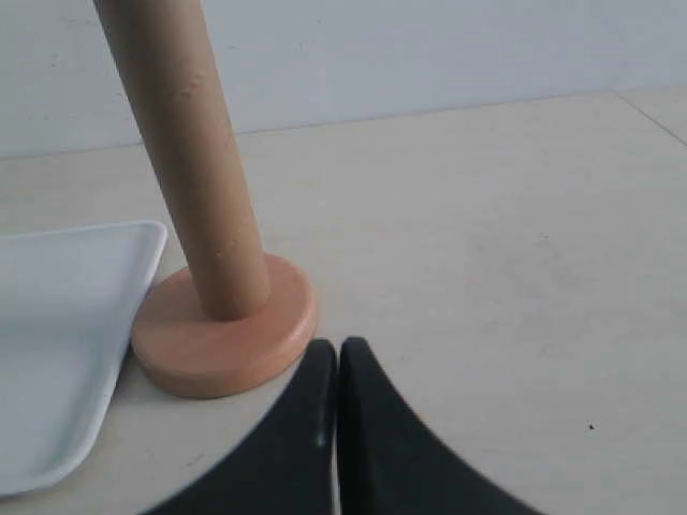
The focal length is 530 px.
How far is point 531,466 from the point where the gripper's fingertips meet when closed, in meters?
0.203

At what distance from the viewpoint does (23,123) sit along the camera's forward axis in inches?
25.82

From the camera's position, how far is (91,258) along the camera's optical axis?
0.470 m

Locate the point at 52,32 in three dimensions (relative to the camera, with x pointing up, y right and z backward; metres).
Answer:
(0.227, -0.322, -0.593)

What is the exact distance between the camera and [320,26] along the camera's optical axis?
60.0 centimetres

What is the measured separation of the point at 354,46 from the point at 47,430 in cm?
48.8

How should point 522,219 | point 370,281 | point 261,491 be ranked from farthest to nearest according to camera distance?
point 522,219, point 370,281, point 261,491

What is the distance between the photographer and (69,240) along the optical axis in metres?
0.495

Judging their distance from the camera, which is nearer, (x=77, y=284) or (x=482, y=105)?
(x=77, y=284)

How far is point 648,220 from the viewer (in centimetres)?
43.7

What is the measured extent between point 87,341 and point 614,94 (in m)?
0.633

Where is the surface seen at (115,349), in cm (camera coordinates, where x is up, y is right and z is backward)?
(-7.8, -15.7, -37.0)

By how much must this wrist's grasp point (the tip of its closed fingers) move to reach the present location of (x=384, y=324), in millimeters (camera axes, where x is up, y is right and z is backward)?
(-30, 30, -249)

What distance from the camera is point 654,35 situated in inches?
24.79

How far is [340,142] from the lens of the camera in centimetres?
62.7

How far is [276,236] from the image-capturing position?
476mm

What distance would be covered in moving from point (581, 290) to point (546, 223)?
8.6 centimetres

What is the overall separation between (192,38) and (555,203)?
34.3 centimetres

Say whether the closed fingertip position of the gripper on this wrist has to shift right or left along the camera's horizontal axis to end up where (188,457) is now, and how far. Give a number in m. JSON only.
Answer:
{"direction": "left", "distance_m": 0.086}

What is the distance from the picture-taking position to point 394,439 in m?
0.077

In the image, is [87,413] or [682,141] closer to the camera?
[87,413]

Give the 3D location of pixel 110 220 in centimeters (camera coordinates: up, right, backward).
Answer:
(1.6, -23.1, -53.1)

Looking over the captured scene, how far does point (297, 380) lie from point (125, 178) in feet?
1.877

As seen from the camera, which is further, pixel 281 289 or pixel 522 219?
pixel 522 219

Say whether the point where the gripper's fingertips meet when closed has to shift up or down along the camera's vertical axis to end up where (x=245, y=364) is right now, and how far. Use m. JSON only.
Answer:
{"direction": "down", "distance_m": 0.047}

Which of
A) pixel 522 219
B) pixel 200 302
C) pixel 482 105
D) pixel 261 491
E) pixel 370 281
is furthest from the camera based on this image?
pixel 482 105

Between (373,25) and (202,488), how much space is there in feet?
1.989
